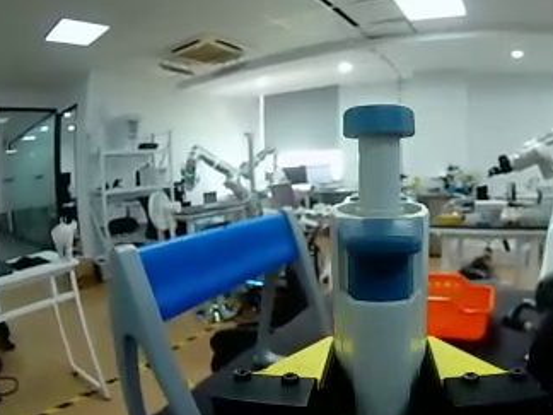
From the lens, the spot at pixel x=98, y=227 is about 4.3 m away.
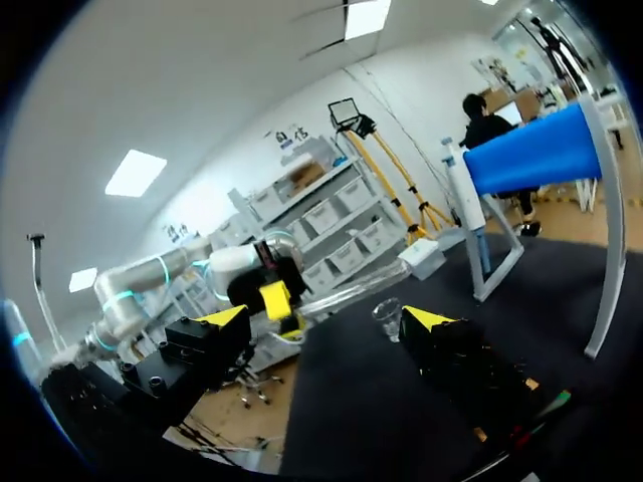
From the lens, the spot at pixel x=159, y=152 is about 1.6 m away.
